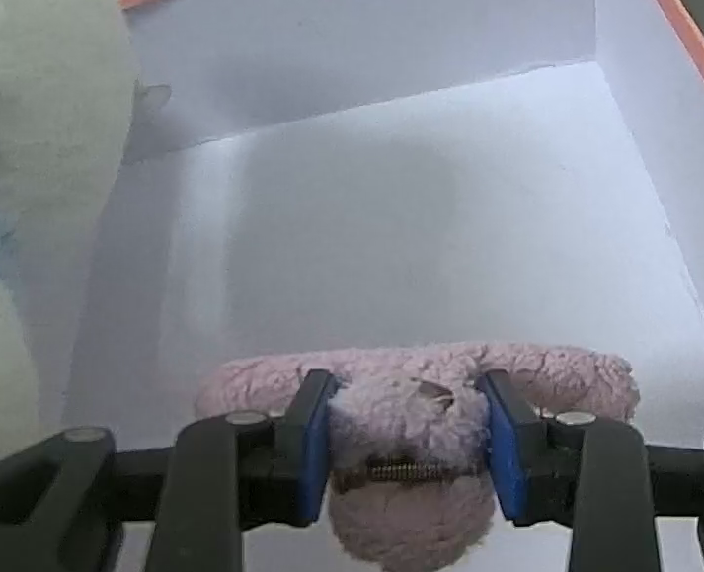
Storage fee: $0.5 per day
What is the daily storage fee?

The storage fee is $0.5 per day.

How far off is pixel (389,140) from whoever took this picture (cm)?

35.9 centimetres

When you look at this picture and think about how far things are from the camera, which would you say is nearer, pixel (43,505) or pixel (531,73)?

Pixel (43,505)

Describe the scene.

A black gripper with blue pads is holding a fuzzy pink plush item over a pale, white-looking box with an orange rim. The rest of the box floor in view is mostly bare. A pale greenish, soft-looking object is partly visible on the left.

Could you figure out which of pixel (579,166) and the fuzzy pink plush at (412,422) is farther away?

Pixel (579,166)

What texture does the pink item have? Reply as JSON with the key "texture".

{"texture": "fuzzy"}

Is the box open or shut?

Open

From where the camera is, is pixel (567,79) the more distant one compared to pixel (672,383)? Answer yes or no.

Yes

